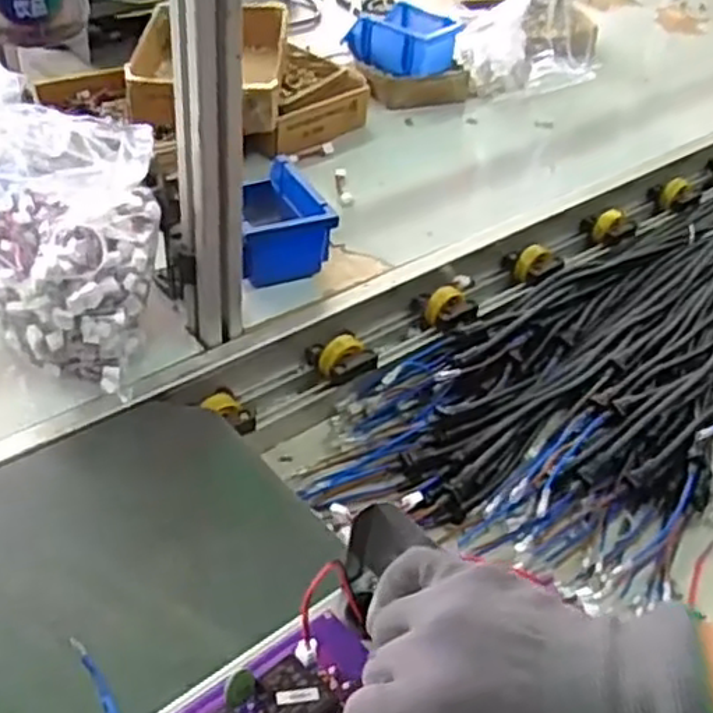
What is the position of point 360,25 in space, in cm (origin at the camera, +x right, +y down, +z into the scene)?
(0.6, -47.7, 122.5)

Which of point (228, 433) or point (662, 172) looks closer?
point (228, 433)

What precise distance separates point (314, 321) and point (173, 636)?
0.388 metres

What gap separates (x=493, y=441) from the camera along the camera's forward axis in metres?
0.796

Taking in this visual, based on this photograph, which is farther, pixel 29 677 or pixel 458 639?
pixel 29 677

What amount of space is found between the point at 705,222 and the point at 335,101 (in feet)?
1.659

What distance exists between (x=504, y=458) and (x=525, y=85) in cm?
67.3

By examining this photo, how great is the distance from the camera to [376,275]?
0.885m

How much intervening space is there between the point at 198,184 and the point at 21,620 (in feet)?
1.139

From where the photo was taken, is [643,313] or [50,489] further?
[643,313]

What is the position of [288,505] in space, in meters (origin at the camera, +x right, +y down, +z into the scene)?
(-0.052, 0.114, 0.646)

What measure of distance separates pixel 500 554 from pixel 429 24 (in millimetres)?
822

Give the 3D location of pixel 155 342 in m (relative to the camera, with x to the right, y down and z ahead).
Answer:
(-0.188, -0.013, 0.789)

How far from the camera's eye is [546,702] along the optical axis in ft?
0.974

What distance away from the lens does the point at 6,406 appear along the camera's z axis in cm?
71.7

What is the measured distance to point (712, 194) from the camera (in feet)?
3.849

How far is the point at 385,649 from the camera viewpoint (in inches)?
12.77

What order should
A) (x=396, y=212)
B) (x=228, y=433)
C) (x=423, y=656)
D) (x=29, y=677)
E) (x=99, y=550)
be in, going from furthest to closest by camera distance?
(x=396, y=212)
(x=228, y=433)
(x=99, y=550)
(x=29, y=677)
(x=423, y=656)

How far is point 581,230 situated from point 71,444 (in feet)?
2.211

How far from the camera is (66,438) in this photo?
692 millimetres

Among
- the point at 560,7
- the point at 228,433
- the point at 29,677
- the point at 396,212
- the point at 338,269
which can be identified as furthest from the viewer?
the point at 560,7

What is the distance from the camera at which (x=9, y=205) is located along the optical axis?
0.726 metres

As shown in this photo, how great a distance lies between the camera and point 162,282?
0.821m
